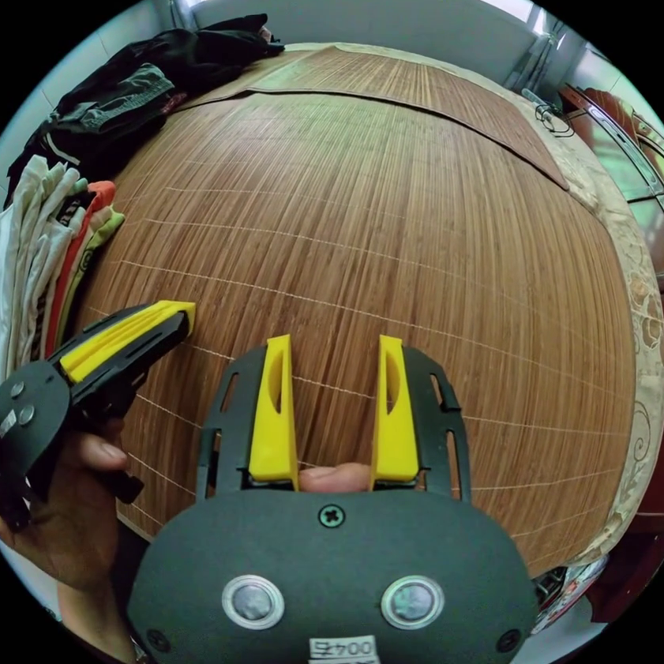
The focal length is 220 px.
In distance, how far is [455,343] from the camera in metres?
0.206

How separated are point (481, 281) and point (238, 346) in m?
0.278

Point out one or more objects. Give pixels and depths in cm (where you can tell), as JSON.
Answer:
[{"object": "mat", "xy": [399, 225], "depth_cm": 23.8}, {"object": "cable", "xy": [549, 115]}]

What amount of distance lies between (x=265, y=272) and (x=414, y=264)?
0.524 feet

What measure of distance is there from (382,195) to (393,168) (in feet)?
0.215

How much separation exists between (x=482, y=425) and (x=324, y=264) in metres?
0.238

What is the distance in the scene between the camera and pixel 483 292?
0.219 meters

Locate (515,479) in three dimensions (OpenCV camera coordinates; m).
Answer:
(0.219, 0.172, 0.168)

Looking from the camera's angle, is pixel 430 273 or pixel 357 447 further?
pixel 430 273

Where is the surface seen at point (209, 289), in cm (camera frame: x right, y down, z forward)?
(-13.5, -4.8, 22.1)

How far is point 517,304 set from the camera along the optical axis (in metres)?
0.217

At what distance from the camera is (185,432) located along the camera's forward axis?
0.186 meters

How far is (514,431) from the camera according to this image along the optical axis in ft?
0.597

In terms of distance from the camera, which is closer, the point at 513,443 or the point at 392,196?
the point at 513,443

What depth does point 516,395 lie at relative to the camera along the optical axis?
191 mm

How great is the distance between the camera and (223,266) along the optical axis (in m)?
0.227

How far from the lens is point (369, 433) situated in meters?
0.188
